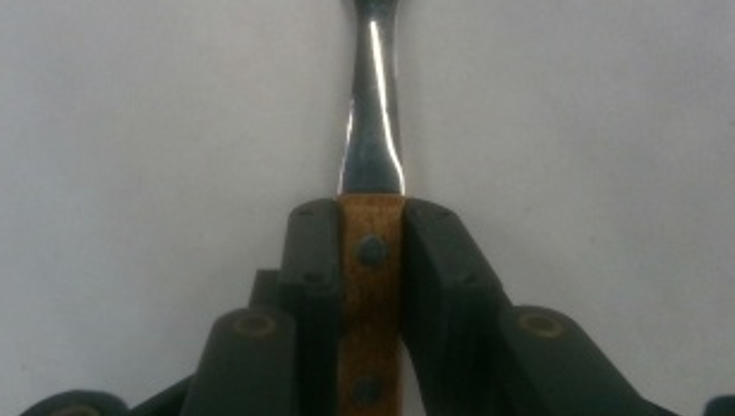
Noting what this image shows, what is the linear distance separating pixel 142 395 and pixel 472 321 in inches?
3.09

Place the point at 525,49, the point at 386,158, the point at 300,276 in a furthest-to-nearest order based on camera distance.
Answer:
1. the point at 525,49
2. the point at 386,158
3. the point at 300,276

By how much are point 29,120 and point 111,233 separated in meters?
0.03

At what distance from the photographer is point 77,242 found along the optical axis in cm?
10.8

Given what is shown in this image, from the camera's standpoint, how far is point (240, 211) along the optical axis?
0.361ft

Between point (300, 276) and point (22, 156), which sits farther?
point (22, 156)

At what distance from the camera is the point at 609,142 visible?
11.4cm

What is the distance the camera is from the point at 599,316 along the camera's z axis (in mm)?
114

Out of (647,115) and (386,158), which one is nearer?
(386,158)

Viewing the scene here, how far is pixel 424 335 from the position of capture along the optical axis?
7.6cm

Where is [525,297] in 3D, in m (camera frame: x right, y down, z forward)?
(0.033, 0.019, 0.114)

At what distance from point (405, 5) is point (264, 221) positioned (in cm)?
5.4

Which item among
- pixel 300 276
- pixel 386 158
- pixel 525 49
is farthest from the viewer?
pixel 525 49

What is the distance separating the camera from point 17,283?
0.352 feet

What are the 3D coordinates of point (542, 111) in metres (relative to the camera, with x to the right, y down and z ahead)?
(0.037, -0.021, 0.113)

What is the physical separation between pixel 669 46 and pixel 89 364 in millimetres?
142

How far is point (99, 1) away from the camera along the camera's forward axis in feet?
0.35

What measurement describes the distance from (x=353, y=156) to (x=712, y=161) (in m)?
0.08

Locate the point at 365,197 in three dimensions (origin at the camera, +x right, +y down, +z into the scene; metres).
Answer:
(-0.001, -0.002, 0.088)

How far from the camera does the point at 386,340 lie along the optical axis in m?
0.09

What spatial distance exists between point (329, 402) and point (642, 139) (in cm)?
8.7

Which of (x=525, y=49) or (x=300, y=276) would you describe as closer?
(x=300, y=276)

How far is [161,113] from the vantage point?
0.11m
